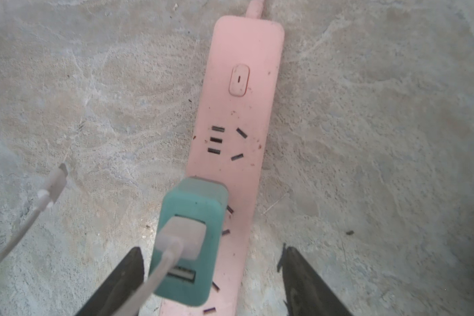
range to the pink power strip at (x=241, y=54) from gripper tips	4.1 inches
range to the teal charger at (x=196, y=204) from gripper tips	0.8 inches
